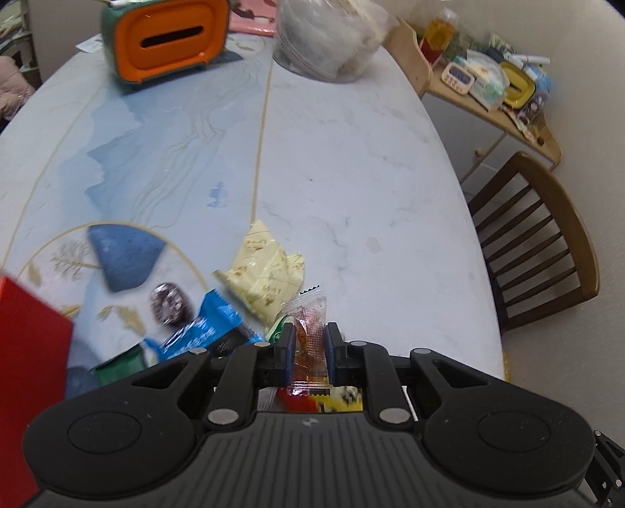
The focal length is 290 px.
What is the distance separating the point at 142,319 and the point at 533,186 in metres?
0.89

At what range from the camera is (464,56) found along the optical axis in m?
0.56

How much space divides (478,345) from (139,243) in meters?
0.39

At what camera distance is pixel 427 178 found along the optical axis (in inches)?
15.81

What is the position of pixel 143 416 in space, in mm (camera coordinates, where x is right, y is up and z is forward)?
(-39, -36, 53)

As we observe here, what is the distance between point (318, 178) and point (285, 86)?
21.1cm

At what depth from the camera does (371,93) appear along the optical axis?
481mm

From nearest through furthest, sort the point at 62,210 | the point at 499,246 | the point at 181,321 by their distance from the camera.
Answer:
1. the point at 181,321
2. the point at 62,210
3. the point at 499,246

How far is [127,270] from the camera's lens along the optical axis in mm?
234

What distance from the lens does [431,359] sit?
87 millimetres

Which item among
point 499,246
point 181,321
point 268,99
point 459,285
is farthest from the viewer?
point 499,246

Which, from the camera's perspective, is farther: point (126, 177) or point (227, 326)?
point (126, 177)

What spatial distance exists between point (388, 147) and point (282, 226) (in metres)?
0.23

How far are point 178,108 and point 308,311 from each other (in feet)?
1.17

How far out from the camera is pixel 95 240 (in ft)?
0.77

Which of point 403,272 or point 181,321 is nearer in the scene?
point 181,321

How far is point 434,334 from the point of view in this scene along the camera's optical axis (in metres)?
0.29

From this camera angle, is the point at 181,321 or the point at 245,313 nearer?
the point at 181,321

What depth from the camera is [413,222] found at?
35.2 cm

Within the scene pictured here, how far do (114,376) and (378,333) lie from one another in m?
0.24

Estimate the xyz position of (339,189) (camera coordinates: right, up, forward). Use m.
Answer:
(0.036, 0.085, 0.341)

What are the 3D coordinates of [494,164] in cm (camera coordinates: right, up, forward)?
(55.0, 28.5, 70.9)

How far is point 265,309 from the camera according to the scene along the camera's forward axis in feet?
0.73
